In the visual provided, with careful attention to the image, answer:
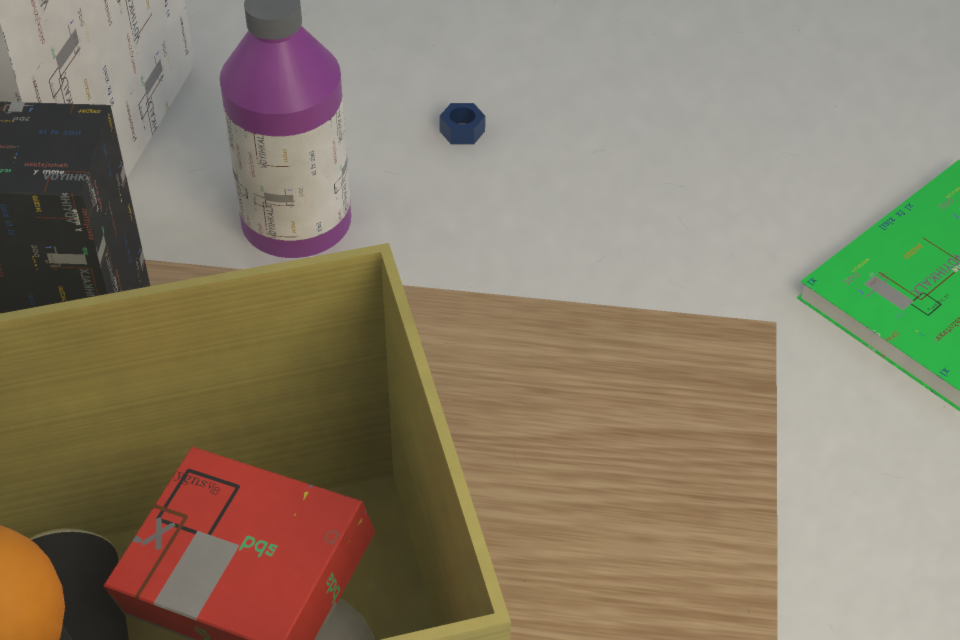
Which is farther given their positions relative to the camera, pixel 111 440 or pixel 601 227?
pixel 601 227

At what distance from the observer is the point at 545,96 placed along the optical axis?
3.336 ft

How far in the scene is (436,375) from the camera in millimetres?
853

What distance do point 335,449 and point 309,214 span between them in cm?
17.5

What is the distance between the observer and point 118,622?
0.700 meters

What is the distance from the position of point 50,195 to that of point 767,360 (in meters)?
0.401

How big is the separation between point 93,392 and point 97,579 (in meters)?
0.087

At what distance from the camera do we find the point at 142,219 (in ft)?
3.069

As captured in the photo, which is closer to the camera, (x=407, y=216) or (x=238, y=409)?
(x=238, y=409)

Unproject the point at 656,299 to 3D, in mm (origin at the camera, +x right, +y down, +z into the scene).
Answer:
(103, -12, 895)

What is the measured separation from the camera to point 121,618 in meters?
0.705

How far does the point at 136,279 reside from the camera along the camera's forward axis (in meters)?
0.811

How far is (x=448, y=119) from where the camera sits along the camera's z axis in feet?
3.214

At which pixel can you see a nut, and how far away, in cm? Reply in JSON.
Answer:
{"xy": [459, 130], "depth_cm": 97.5}

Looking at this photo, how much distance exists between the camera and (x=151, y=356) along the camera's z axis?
689 millimetres

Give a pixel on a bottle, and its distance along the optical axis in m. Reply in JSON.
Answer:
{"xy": [286, 134], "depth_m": 0.843}

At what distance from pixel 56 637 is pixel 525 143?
1.594 ft

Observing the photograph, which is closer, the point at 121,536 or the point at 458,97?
the point at 121,536

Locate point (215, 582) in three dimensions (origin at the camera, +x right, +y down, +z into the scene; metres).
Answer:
(-0.111, 0.110, 0.639)
